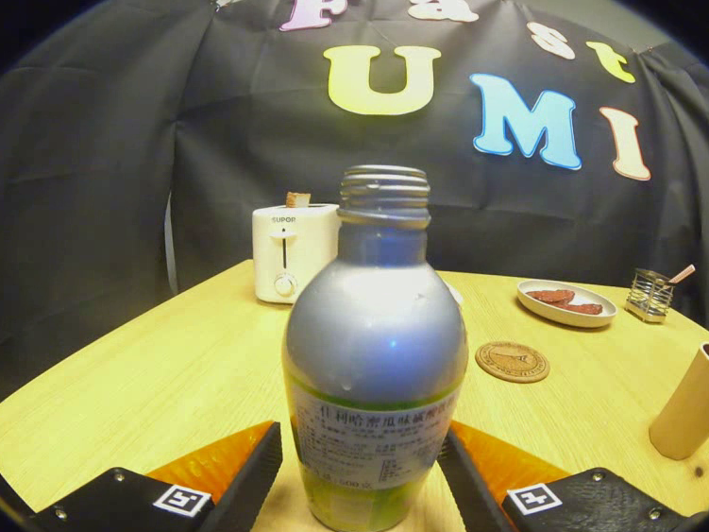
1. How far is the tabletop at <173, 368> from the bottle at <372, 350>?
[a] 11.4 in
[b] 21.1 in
[a]
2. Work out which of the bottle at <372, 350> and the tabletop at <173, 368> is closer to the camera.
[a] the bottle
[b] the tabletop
[a]
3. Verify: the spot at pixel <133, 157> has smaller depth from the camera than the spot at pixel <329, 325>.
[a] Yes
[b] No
[b]
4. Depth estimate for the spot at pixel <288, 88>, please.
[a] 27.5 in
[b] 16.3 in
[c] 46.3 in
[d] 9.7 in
[a]
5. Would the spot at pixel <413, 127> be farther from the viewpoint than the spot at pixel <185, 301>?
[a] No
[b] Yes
[b]
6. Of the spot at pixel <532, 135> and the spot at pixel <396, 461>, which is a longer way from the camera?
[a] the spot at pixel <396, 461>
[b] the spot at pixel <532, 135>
[b]
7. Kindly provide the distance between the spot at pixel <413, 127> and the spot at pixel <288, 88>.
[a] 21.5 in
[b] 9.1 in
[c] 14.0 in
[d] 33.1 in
[c]
